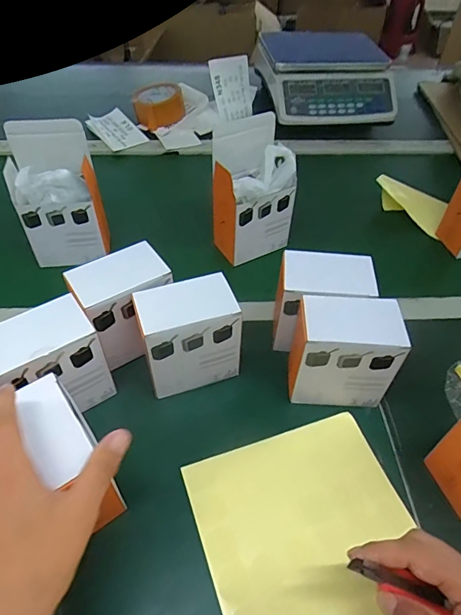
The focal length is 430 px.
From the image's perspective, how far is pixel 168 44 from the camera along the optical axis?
195.4cm

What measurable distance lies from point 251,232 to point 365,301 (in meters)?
0.217

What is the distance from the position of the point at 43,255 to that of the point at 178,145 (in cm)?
36.4

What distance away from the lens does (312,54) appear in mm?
918

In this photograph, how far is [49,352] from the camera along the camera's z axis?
0.386m

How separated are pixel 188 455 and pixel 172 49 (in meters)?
2.004

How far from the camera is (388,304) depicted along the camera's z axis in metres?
0.429

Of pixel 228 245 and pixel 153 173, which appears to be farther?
pixel 153 173

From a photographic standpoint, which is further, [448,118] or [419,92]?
[419,92]

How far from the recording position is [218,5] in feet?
5.936

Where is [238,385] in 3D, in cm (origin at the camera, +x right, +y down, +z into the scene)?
(1.0, 8.9, 49.4)

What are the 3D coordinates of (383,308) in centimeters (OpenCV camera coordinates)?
(15.3, 0.1, 42.8)

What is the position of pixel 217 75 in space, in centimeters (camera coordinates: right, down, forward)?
(-2.5, -44.9, 83.6)

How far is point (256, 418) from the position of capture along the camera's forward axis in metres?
0.482

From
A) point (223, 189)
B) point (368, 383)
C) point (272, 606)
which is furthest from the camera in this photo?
point (223, 189)

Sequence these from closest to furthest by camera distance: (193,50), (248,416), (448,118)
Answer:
(248,416) → (448,118) → (193,50)

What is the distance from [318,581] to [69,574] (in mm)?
221

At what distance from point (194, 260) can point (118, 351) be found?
44.3cm

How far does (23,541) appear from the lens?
0.785ft

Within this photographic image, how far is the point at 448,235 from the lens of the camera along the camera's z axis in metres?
0.661

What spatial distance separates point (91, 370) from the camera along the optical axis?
1.418ft

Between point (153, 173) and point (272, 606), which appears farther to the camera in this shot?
point (153, 173)

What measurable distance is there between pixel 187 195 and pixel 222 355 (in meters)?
0.486
